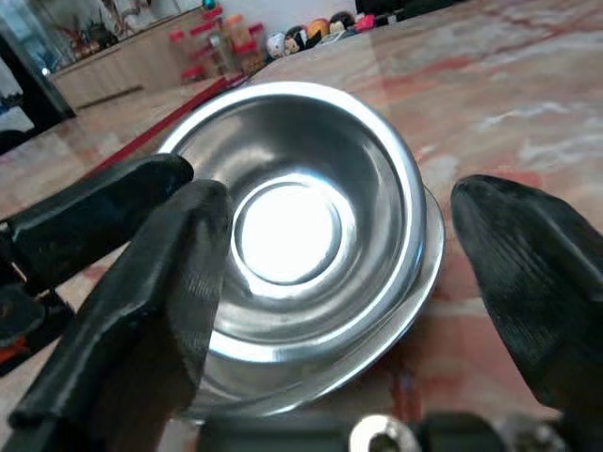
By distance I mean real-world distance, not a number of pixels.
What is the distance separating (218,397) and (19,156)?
48.44 inches

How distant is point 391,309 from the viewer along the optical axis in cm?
13.5

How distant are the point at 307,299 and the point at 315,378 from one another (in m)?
0.037

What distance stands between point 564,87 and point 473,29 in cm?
27.8

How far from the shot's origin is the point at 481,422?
0.050 m

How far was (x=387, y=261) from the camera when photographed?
145mm

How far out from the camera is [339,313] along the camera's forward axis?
14.7cm

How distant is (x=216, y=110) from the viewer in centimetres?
16.6

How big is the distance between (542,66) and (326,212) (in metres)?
0.318

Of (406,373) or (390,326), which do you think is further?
(406,373)

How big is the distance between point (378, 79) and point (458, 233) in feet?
1.477

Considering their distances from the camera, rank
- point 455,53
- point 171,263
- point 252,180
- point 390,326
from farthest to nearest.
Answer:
point 455,53
point 252,180
point 390,326
point 171,263

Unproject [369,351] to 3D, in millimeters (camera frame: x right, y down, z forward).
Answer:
(24, 45, 129)

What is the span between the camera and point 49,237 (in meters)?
0.119

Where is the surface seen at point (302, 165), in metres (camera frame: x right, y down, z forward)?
(0.002, -0.026, 0.182)

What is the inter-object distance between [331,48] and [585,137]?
25.04 inches

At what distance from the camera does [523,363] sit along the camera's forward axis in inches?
2.95

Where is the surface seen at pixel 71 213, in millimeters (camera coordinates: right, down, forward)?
(-73, -2, 123)

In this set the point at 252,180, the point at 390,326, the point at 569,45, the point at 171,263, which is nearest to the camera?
the point at 171,263

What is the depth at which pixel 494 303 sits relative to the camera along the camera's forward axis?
0.084 m

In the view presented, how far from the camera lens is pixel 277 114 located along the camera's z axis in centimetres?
16.8

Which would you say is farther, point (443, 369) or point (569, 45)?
point (569, 45)

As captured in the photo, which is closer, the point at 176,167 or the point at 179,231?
the point at 179,231
